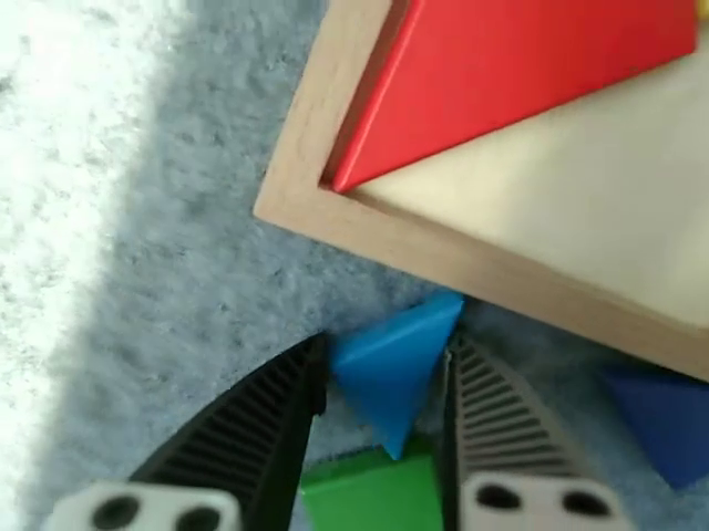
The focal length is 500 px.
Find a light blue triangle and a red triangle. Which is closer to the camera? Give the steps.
Light blue triangle: at (384, 362), depth ≈ 11.0 cm
Red triangle: at (473, 66), depth ≈ 8.5 cm
Compare the depths: 8.5 < 11.0
Closer to the camera: red triangle
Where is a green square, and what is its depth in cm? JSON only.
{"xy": [368, 491], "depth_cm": 12.7}
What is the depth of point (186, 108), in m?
0.095
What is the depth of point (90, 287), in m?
0.110
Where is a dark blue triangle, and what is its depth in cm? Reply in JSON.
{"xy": [663, 406], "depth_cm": 12.3}
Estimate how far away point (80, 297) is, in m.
0.111
